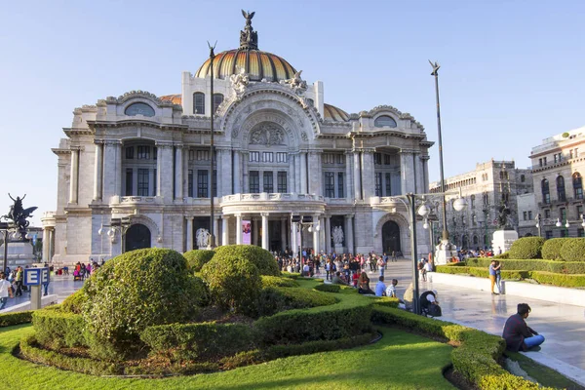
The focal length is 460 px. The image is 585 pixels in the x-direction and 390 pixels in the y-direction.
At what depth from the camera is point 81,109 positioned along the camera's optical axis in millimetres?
55312

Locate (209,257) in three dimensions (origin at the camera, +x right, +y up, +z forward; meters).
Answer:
(-3.39, -2.55, 18.55)

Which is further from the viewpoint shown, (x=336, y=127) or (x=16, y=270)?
(x=336, y=127)

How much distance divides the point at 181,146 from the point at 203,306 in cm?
4243

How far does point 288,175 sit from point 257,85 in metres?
12.0

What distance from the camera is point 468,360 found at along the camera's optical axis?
8.72m

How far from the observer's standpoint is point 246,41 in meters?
77.9

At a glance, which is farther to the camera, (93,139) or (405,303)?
(93,139)

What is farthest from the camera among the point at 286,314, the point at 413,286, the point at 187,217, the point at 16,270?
the point at 187,217

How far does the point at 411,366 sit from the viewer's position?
927cm

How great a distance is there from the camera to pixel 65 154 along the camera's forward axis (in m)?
61.7

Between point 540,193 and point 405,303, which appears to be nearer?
point 405,303

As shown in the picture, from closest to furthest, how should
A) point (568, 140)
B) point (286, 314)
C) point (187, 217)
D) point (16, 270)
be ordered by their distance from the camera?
point (286, 314) < point (16, 270) < point (187, 217) < point (568, 140)

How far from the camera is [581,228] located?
62.7 metres

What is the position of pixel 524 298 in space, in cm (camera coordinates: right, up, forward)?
(1085, -487, 2139)

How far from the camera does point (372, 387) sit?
8.07 meters

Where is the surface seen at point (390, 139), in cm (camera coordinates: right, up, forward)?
(1252, 704, 5834)

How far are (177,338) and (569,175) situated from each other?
69792 mm

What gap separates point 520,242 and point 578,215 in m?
42.3

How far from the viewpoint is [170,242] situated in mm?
51500

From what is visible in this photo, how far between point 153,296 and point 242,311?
3149 millimetres

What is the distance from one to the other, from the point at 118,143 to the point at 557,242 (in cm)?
4328

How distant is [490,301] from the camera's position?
2059 centimetres
